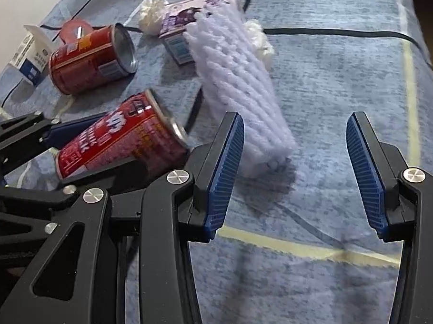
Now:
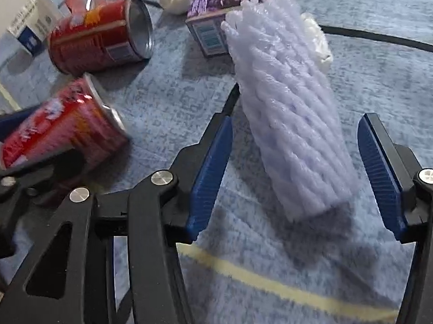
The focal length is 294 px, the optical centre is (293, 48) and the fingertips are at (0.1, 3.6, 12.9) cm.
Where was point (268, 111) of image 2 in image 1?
[219, 91]
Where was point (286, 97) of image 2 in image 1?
[230, 78]
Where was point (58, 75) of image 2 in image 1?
[59, 97]
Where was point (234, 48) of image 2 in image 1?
[193, 50]
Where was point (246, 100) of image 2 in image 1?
[206, 87]
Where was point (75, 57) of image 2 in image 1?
[73, 78]
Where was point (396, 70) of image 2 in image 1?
[331, 55]
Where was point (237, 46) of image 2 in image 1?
[196, 48]
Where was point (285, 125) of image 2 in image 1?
[231, 99]
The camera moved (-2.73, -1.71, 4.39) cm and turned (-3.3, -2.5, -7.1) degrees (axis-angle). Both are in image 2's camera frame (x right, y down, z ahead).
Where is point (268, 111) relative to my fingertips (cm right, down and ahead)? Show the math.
Match in image 1: (219, 91)
Lens distortion: small
With the camera's turn undone = (219, 91) rotated by (3.3, 2.5, 7.1) degrees = (229, 65)
Parallax in y = 65 − 111 = -46 px
Pixels from centre = 65 − 48 = 17 px
Depth = (focal length × move down − pixels from centre × move ahead) ÷ parallax = (294 × (-1.71) − 17 × 4.39) ÷ (-46) = (-502.74 − 74.63) ÷ (-46) = -577.37 ÷ (-46) = 12.6 cm
Right of the camera = (x − centre x) × depth ÷ focal length = (268 − 293) × 12.6 ÷ 294 = -1.1 cm
Down from the camera = (y − centre y) × depth ÷ focal length = (111 − 48) × 12.6 ÷ 294 = 2.7 cm
From the fingertips = (right, down, depth) − fingertips = (-1.1, 2.7, 12.6) − (0.1, 3.6, 12.9) = (-1.2, -0.9, -0.3) cm
Is that point where the fingertips would close? yes
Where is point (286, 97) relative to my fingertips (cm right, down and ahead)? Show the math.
Match in image 1: (230, 78)
Lens distortion: small
With the camera's turn undone = (230, 78) rotated by (3.3, 2.5, 7.1) degrees = (241, 54)
Parallax in x = 241 − 286 = -45 px
Pixels from centre = 241 − 293 = -52 px
Depth = (focal length × move right − pixels from centre × move ahead) ÷ parallax = (294 × (-2.73) − (-52) × 4.39) ÷ (-45) = (-802.62 − (-228.28)) ÷ (-45) = -574.34 ÷ (-45) = 12.8 cm
Right of the camera = (x − centre x) × depth ÷ focal length = (286 − 293) × 12.8 ÷ 294 = -0.3 cm
Down from the camera = (y − centre y) × depth ÷ focal length = (97 − 48) × 12.8 ÷ 294 = 2.1 cm
From the fingertips = (right, down, depth) − fingertips = (-0.3, 2.1, 12.8) − (0.1, 3.6, 12.9) = (-0.4, -1.5, -0.1) cm
Is that point where the fingertips would close? maybe
